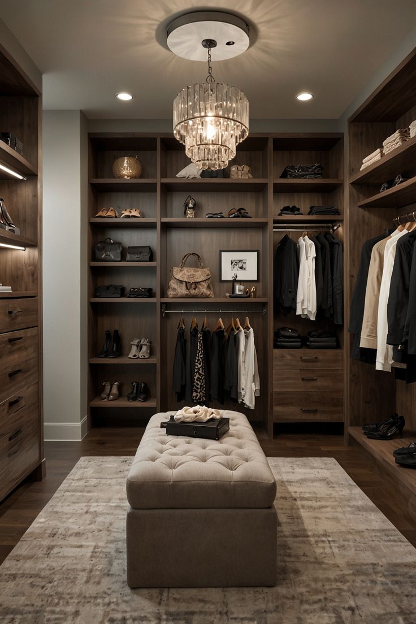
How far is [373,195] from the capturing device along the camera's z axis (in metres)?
4.25

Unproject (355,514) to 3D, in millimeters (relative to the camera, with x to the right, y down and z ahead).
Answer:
(850, 1161, 2791)

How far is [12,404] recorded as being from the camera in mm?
2918

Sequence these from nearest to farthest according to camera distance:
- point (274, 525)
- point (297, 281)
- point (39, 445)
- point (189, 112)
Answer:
point (274, 525), point (189, 112), point (39, 445), point (297, 281)

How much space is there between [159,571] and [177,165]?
3769mm

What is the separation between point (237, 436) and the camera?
8.73ft

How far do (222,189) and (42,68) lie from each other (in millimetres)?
1868

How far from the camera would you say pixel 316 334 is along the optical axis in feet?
14.7

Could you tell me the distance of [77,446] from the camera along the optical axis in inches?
162

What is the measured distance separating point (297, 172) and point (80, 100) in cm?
200

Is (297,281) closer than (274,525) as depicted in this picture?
No

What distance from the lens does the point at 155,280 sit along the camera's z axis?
484 cm

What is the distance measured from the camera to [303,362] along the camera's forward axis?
14.4 feet

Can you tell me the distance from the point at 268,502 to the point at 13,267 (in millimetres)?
2338

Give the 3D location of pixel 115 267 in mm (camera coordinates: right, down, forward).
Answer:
(-928, -448, 4844)

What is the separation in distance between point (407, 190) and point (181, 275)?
206 centimetres

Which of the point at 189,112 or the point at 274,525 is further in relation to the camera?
the point at 189,112

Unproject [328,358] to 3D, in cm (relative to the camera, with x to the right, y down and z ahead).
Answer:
(109, 42, 438)

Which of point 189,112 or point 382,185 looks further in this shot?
point 382,185

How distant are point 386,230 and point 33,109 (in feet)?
9.48

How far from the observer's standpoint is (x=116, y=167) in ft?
14.9

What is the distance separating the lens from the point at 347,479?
3.35m

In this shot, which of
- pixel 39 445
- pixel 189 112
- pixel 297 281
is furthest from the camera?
pixel 297 281
